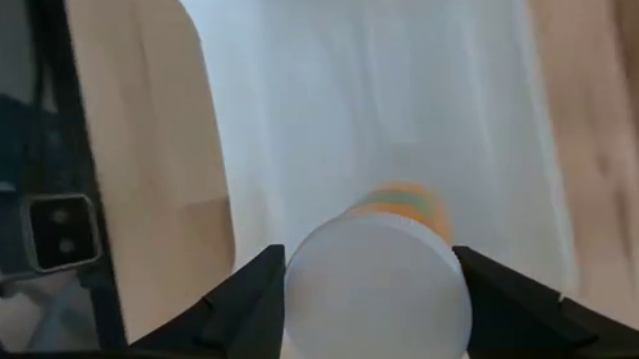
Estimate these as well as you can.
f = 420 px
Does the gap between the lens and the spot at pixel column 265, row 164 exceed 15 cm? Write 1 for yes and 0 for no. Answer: 1
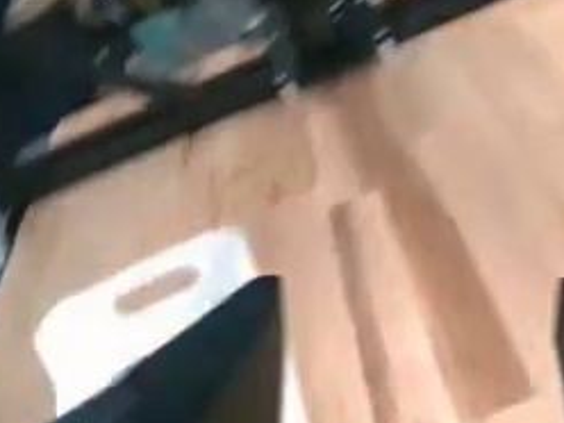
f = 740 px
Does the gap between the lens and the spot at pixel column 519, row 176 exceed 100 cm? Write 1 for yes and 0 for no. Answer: 0
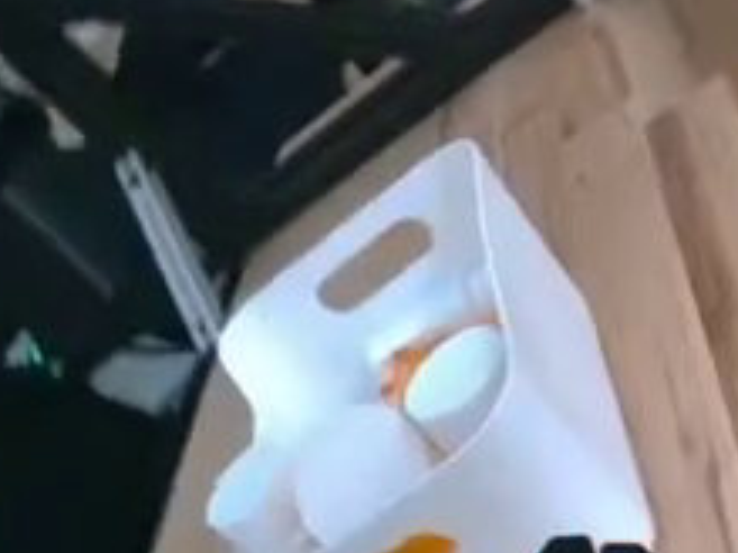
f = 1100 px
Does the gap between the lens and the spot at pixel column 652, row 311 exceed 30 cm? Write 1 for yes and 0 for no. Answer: 1
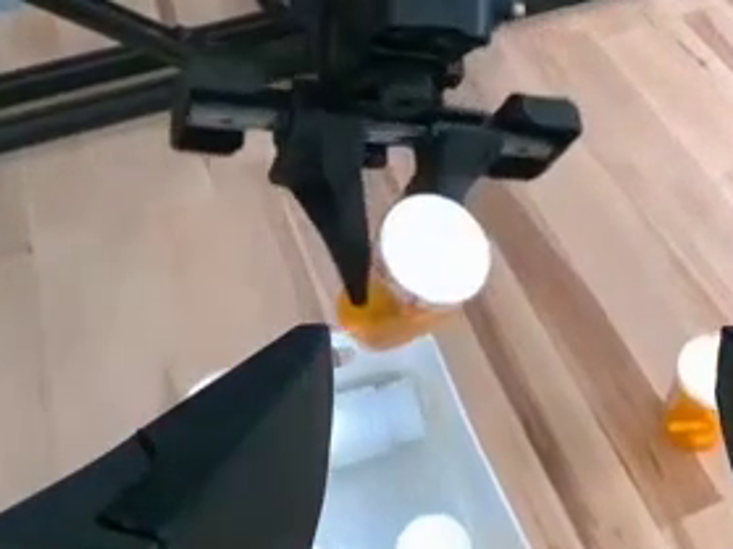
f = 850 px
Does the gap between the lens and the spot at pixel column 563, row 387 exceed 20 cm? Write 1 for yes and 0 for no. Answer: 1
